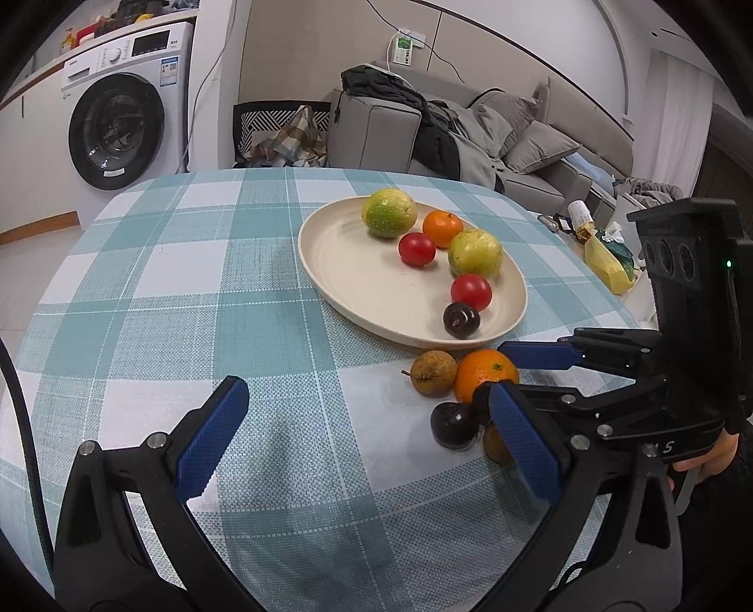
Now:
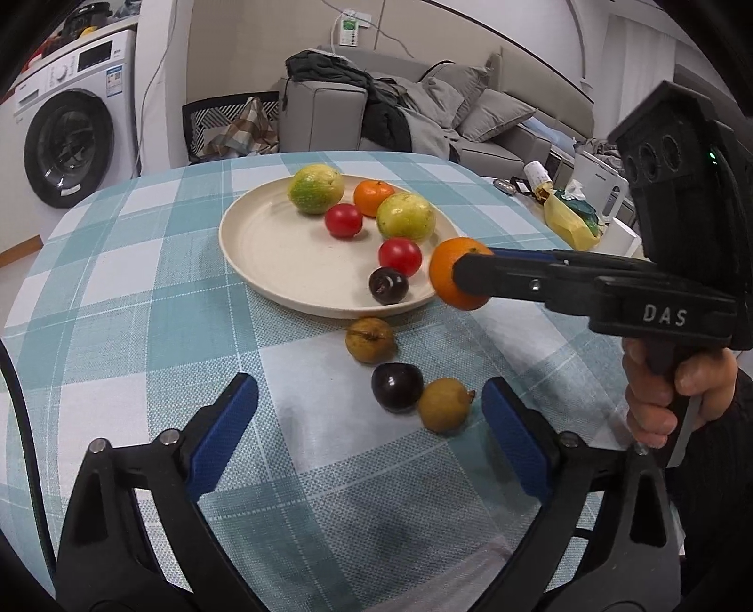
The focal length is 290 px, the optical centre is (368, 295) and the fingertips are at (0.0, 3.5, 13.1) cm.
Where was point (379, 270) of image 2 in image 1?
[454, 304]
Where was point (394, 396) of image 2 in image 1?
[452, 433]
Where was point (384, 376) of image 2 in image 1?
[447, 414]
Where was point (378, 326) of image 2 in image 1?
[441, 361]
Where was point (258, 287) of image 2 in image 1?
[339, 305]
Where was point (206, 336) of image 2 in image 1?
[280, 350]
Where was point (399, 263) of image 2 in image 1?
[471, 299]
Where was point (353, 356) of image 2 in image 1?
[416, 388]
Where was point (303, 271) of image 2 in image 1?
[378, 295]
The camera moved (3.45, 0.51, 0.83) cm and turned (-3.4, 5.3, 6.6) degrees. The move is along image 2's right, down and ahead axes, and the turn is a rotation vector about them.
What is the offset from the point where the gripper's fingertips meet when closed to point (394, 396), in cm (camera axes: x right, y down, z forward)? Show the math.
Same point in image 1: (452, 433)
Lens distortion: too large to triangulate
Estimated depth ≈ 13.2 cm
Right of the camera ≈ 1.2 cm
Down from the camera ≈ 4.8 cm
From the fingertips = (right, down, depth) − fingertips = (1.2, 4.8, 13.2) − (0.0, 3.5, 13.1) = (1.2, 1.3, 0.1) cm
If I closed now, would that point be between the fingertips? maybe
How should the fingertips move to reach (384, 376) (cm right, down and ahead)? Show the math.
Same point in image 1: (447, 414)
Lens distortion: too large to triangulate
Estimated depth ≈ 13.6 cm
Right of the camera = (x − centre x) × depth ÷ focal length = (384 − 368) × 13.6 ÷ 290 = 0.8 cm
Down from the camera = (y − centre y) × depth ÷ focal length = (376 − 295) × 13.6 ÷ 290 = 3.8 cm
From the fingertips = (right, down, depth) − fingertips = (0.8, 3.8, 13.6) − (0.0, 3.5, 13.1) = (0.8, 0.3, 0.5) cm
If I closed now, would that point be between the fingertips? yes
